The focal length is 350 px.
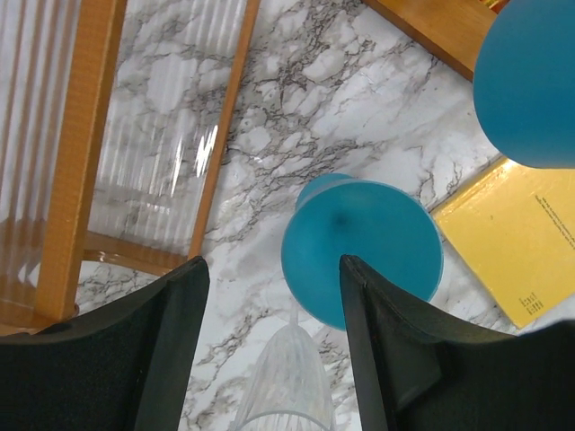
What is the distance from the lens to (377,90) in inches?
12.78

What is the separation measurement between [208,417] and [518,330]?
1.128 ft

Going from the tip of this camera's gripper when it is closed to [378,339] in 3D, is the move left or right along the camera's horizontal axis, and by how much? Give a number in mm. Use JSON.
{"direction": "right", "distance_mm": 29}

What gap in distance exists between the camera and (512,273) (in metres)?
0.34

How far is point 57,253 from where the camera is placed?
191 mm

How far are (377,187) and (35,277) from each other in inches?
8.57

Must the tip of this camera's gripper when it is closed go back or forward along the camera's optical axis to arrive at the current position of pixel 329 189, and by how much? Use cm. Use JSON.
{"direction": "forward", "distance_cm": 3.9}

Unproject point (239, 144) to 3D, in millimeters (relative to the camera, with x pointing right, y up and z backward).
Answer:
(-49, 73, -337)

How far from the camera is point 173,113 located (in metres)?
0.33

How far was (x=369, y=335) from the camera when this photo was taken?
0.10 meters

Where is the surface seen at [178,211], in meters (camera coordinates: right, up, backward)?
(-0.112, 0.009, -0.350)

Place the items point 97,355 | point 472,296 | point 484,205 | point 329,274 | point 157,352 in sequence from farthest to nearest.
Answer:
point 472,296 > point 484,205 > point 329,274 > point 157,352 > point 97,355

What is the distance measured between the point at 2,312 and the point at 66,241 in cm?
5.4

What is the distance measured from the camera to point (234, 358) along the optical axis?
1.230ft

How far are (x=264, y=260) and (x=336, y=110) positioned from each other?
0.528 feet

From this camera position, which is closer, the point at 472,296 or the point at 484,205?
the point at 484,205

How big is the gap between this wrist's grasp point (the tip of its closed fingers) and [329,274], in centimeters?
6.2

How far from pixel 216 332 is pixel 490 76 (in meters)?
0.33

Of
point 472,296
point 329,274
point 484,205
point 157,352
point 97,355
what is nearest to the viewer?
point 97,355

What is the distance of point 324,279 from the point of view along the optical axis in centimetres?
19.8

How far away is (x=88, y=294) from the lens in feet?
1.21

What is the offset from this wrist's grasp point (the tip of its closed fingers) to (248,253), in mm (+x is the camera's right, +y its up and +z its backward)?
(-35, -15, -206)

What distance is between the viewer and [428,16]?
29.6 centimetres

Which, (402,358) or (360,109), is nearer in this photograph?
(402,358)

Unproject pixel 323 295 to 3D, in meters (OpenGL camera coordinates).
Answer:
(0.018, -0.041, -0.192)

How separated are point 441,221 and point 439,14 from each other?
17.9 cm

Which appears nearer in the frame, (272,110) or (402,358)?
(402,358)
